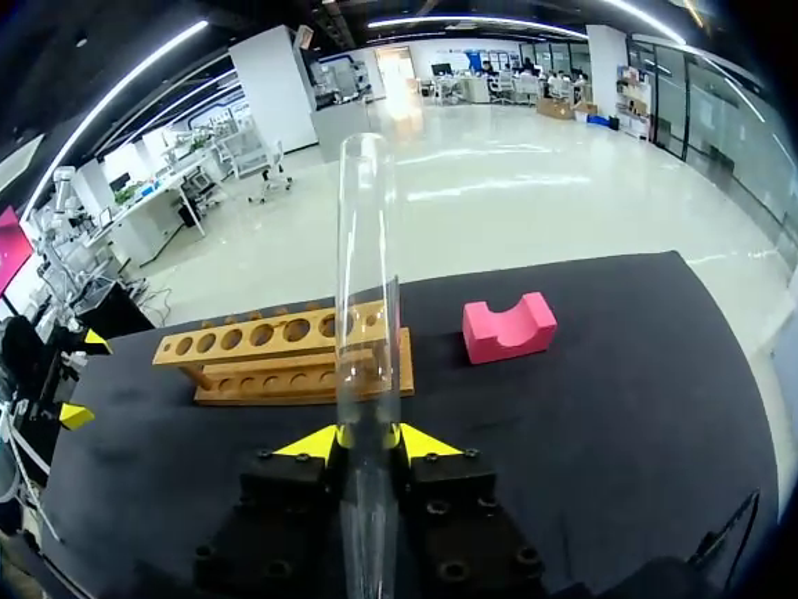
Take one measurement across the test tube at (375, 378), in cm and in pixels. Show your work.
True size ≈ 2.0 cm
Edge pixels: (338, 378), (399, 378)
Size in the image = 399 − 338 = 61 px
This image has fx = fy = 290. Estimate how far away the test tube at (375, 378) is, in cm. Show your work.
Distance from the camera = focal length × true size ÷ size in the image = 290 × 2.0 ÷ 61 = 9.5 cm
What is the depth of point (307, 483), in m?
0.07
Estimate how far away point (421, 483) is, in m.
0.07
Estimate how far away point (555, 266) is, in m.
0.31
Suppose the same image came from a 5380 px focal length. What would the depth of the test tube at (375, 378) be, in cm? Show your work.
Distance from the camera = focal length × true size ÷ size in the image = 5380 × 2.0 ÷ 61 = 176.4 cm
